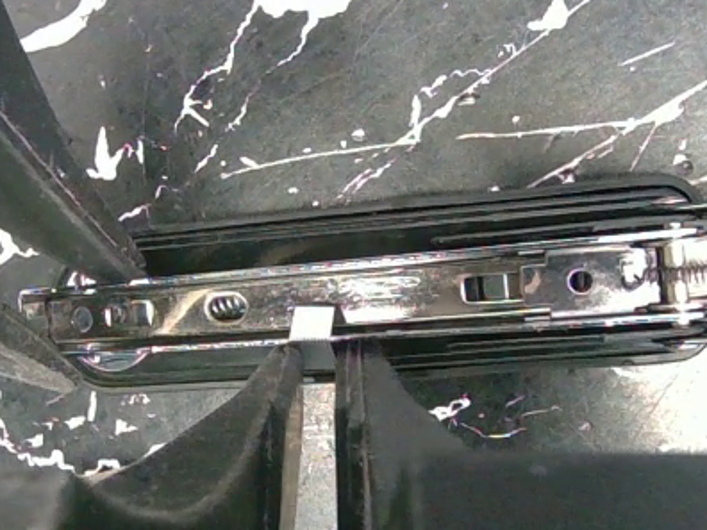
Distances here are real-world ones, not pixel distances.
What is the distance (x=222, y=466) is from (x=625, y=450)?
0.338ft

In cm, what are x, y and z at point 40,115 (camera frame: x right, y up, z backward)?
(-5.8, 2.8, -12.9)

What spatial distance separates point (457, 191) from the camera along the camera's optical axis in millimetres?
156

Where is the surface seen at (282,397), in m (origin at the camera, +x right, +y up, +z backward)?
(-0.011, -0.021, -0.110)

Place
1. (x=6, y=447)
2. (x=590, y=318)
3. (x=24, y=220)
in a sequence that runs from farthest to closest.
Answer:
(x=6, y=447) → (x=24, y=220) → (x=590, y=318)

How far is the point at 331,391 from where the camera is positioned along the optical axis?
0.167 meters

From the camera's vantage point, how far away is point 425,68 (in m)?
0.157

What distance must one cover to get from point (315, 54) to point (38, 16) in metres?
0.080

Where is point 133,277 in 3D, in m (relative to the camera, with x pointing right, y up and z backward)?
(-0.050, -0.003, -0.158)

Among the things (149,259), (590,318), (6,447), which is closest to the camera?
(590,318)

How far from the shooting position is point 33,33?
188 mm

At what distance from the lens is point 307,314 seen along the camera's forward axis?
0.139m

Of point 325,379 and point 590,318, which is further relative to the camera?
point 325,379

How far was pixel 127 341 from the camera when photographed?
0.152m

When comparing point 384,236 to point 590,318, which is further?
point 384,236

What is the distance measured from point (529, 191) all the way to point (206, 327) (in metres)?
0.074

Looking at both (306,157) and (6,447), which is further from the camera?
(6,447)

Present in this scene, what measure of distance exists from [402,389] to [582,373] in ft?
0.192

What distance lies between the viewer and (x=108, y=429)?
18.9cm

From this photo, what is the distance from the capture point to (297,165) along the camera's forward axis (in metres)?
0.168

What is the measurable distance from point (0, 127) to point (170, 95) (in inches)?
2.35

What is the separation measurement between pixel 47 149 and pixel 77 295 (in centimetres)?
3.8

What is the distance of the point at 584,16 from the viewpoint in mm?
146
